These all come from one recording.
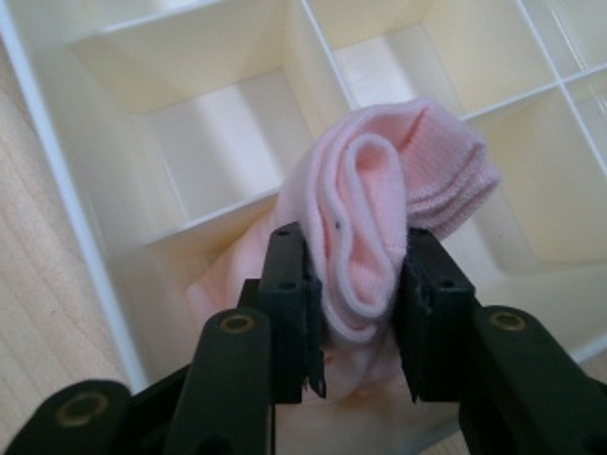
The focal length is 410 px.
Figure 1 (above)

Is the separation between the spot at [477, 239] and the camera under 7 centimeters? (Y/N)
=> N
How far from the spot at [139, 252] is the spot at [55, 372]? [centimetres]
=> 7.3 centimeters
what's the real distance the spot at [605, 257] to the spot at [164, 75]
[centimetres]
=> 15.4 centimeters
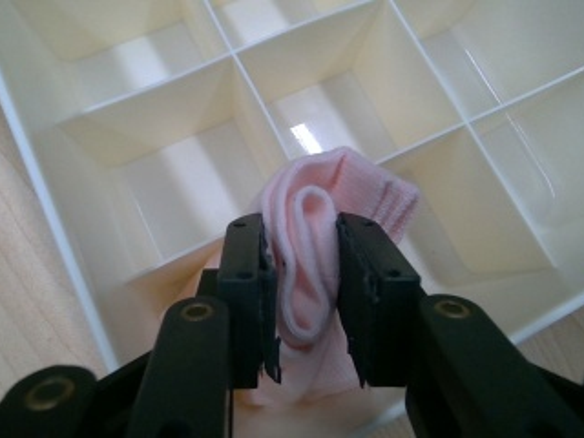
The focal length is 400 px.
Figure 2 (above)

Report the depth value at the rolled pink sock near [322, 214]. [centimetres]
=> 10.4 centimeters
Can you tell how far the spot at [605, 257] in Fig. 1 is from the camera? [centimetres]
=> 12.9 centimeters
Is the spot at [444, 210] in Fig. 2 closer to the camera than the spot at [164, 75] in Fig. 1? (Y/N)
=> N
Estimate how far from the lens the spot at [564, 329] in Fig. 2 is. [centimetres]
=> 18.4 centimeters
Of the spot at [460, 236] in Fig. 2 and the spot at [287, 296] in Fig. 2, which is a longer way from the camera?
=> the spot at [460, 236] in Fig. 2
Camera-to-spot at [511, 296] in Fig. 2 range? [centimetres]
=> 13.0 centimeters
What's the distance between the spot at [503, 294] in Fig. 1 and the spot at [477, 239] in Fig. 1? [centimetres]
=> 2.3 centimeters
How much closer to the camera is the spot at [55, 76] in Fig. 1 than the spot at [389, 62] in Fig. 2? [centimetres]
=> 7.6 centimeters
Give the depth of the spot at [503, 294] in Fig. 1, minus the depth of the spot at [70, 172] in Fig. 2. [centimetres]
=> 4.1 centimeters
